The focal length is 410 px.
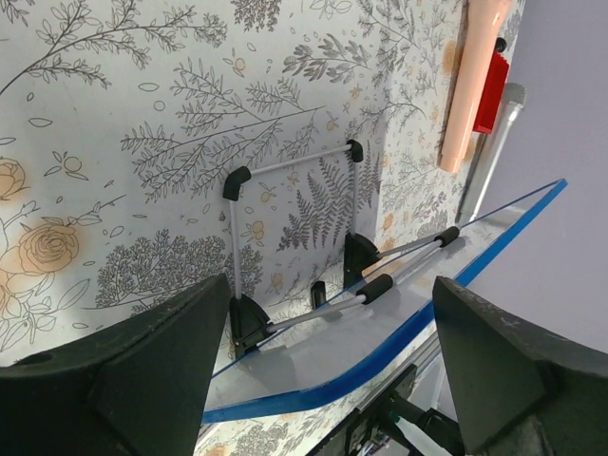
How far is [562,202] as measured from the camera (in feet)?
2.225

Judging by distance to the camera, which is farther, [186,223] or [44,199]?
[186,223]

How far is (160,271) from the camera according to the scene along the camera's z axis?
0.267 meters

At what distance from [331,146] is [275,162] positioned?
6.7 cm

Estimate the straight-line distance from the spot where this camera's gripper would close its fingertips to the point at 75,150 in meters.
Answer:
0.148

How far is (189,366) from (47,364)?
0.044 m

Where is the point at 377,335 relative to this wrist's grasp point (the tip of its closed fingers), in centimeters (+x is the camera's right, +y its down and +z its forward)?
(1.8, 2.0, 0.1)

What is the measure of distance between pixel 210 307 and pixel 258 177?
18.9 centimetres

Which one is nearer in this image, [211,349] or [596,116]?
[211,349]

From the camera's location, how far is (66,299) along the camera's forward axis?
0.228m

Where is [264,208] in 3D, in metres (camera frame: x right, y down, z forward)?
(-0.030, -0.015, 0.321)

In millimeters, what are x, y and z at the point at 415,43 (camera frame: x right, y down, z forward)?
(115, -190, 412)

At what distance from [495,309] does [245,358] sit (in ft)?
0.794

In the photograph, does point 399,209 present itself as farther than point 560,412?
Yes

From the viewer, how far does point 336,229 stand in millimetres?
405

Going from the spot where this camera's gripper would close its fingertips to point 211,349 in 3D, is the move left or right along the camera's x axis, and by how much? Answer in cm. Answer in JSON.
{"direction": "left", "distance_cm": 3.8}

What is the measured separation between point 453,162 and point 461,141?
3.0 cm

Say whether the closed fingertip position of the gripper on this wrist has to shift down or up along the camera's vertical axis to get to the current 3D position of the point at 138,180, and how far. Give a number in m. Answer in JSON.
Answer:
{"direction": "up", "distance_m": 0.047}

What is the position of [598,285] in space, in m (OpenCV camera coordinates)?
(0.517, 0.101, 0.672)

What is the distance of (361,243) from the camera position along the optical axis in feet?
1.370

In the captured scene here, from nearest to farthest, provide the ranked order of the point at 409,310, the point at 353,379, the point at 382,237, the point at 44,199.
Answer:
the point at 353,379, the point at 409,310, the point at 44,199, the point at 382,237

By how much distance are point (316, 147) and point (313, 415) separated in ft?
1.064

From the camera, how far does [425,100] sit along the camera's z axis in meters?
0.465

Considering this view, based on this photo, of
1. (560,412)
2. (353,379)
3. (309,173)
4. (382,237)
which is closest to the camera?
(560,412)

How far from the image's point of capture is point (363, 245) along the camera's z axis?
16.45 inches

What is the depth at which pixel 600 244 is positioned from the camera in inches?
25.77

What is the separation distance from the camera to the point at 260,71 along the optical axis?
10.99 inches
